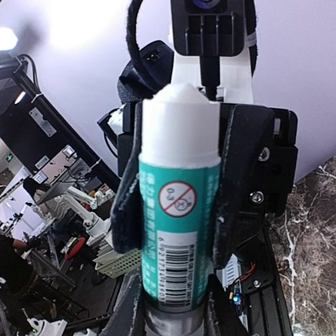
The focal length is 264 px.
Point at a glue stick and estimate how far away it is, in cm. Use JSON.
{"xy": [174, 198], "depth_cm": 6.5}
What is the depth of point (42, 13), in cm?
57.4
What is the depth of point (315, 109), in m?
0.60
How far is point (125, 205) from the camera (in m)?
0.07
